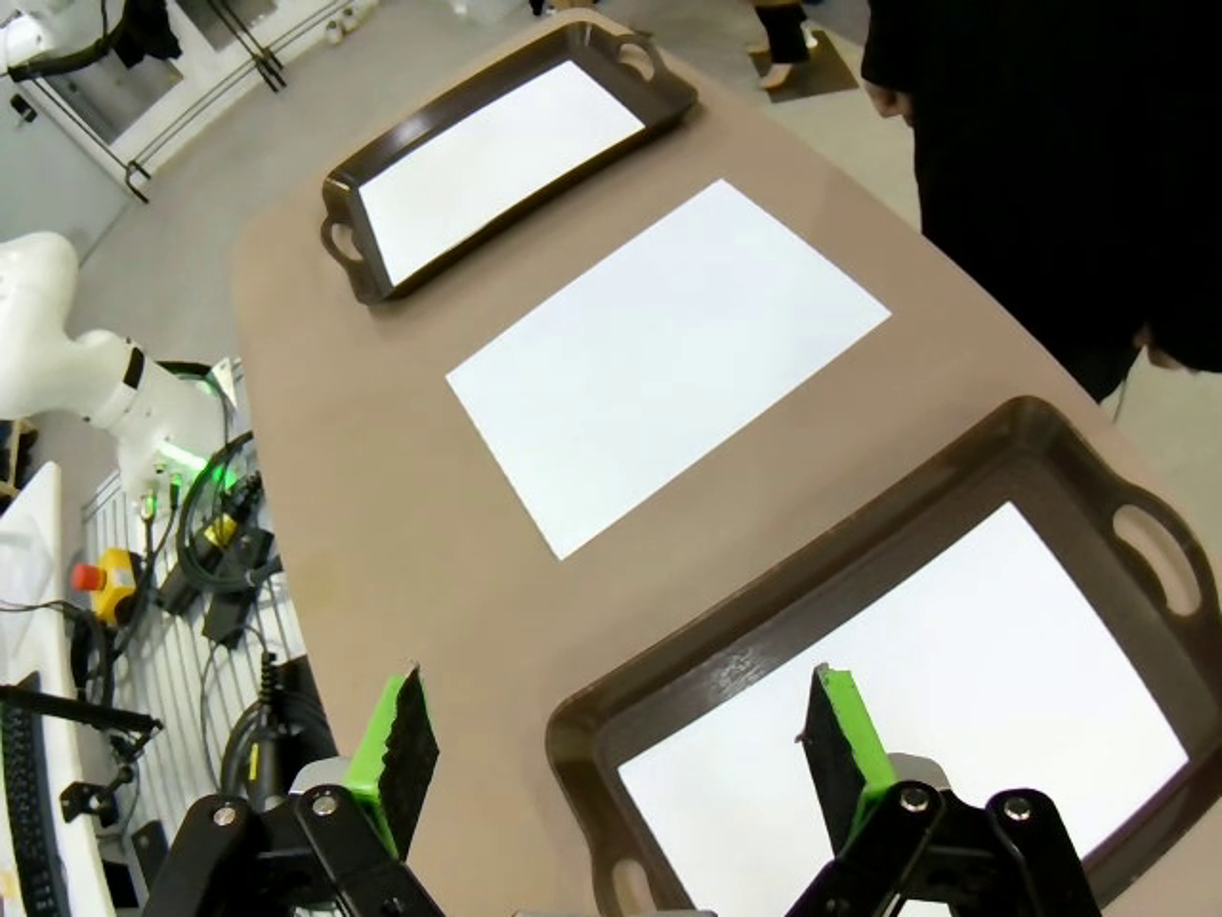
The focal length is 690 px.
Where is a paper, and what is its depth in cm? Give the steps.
Position in the image: (715, 314)
Opposite edges: (503, 468), (807, 244)
Size in pixels = √((807 - 503)² + (468 - 244)²) = 378 px
Physical size ≈ 30.2 cm
Distance from the camera = focal length × physical size / size in pixels = 690 × 30.2 / 378 = 55.1 cm
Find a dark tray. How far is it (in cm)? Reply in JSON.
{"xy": [1024, 457], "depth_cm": 39.6}
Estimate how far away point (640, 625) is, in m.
0.441
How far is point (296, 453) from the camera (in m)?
0.604
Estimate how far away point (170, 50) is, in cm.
267.6
